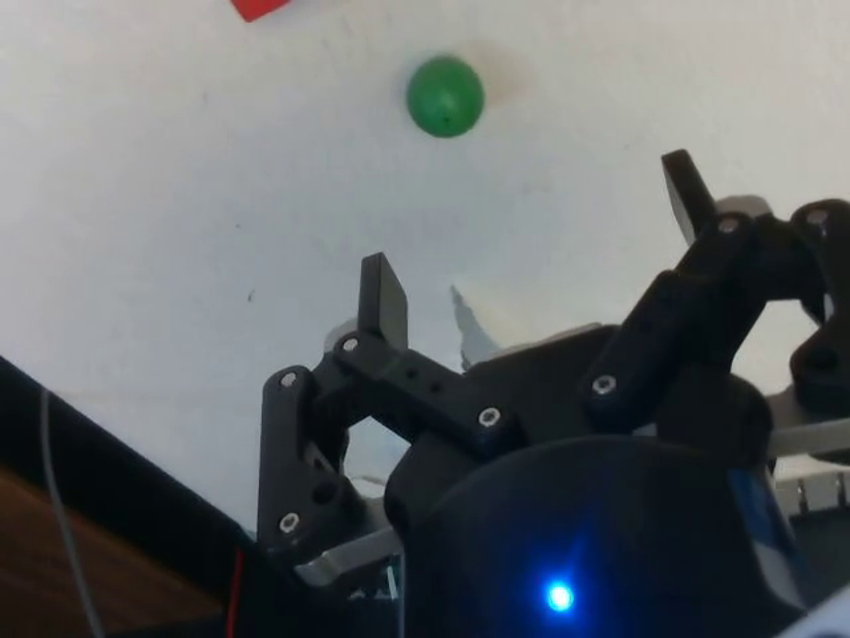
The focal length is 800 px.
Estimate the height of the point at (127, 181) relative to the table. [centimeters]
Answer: 0.0 centimetres
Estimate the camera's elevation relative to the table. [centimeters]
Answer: 41.2 centimetres
